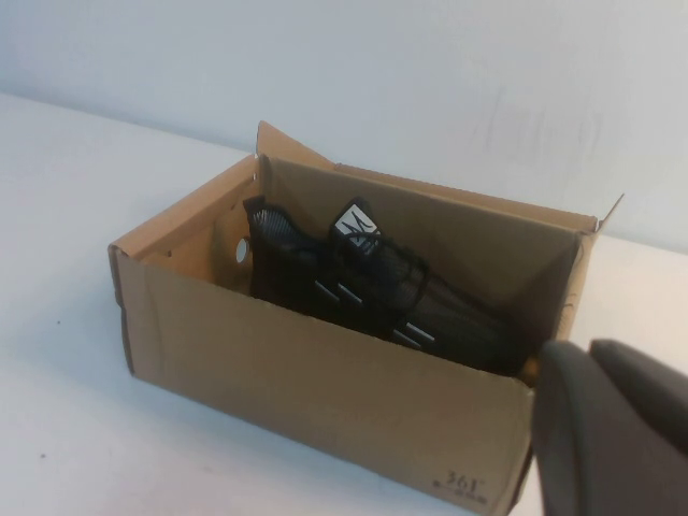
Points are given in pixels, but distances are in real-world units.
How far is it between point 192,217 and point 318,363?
18.5 centimetres

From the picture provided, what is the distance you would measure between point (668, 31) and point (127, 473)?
2.117ft

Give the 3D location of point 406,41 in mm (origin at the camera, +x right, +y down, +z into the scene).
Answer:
(86, -267, 776)

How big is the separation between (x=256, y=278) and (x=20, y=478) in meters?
0.255

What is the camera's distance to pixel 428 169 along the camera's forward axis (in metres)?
0.851

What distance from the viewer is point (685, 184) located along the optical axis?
2.396 feet

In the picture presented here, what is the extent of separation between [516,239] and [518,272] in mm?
33

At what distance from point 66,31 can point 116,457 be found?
0.772m

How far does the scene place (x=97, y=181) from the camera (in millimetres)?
825

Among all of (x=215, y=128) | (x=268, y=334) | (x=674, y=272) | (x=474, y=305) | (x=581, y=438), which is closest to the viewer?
(x=581, y=438)

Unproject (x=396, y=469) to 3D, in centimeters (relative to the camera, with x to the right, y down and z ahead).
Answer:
(4.1, 13.6, 43.3)

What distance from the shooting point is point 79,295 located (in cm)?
61.3

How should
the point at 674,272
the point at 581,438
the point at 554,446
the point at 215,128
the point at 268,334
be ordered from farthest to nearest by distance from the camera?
the point at 215,128, the point at 674,272, the point at 268,334, the point at 554,446, the point at 581,438

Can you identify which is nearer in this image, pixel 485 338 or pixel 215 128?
pixel 485 338

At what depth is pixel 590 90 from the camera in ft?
2.357

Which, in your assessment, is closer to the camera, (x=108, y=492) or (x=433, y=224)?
(x=108, y=492)

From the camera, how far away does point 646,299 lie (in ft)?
2.214

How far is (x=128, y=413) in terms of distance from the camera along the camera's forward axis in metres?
0.485

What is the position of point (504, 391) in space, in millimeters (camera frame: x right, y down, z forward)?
(97, 72, 369)

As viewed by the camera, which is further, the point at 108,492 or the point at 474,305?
the point at 474,305

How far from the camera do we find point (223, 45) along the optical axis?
0.888m

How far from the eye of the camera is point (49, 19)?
3.249 feet

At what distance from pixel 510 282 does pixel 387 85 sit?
1.131ft
